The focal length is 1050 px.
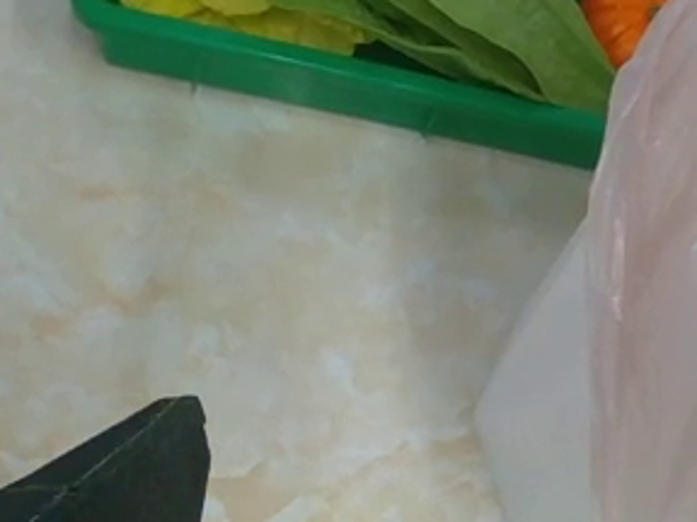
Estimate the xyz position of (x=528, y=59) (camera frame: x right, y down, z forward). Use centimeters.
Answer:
(8.9, -9.9, 51.0)

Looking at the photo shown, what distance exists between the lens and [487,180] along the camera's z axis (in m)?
0.586

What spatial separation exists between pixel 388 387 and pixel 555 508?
10.7cm

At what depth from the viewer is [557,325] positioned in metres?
0.410

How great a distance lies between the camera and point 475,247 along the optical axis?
56.9 centimetres

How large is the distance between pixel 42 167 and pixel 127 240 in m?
0.055

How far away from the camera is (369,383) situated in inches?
20.78

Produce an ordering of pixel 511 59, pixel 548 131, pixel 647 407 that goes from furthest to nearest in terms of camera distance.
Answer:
pixel 548 131
pixel 511 59
pixel 647 407

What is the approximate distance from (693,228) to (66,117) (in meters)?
0.369

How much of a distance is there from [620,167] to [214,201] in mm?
290

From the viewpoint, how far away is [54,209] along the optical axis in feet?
1.732

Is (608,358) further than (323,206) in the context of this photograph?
No

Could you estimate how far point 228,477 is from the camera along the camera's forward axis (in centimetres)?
49.6

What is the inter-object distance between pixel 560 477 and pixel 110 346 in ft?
0.718

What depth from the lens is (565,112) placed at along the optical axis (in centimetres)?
53.8

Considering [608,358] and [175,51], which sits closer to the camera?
[608,358]

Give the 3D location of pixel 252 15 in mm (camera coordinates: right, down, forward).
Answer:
(-47, -126, 551)

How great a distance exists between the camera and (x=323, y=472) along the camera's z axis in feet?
1.659

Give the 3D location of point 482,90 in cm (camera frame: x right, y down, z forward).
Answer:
(6.9, -8.7, 53.2)

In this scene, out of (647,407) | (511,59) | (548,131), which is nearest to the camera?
(647,407)

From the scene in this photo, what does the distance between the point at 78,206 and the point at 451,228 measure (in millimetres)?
192

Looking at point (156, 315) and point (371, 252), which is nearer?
point (156, 315)

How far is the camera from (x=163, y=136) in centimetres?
55.4
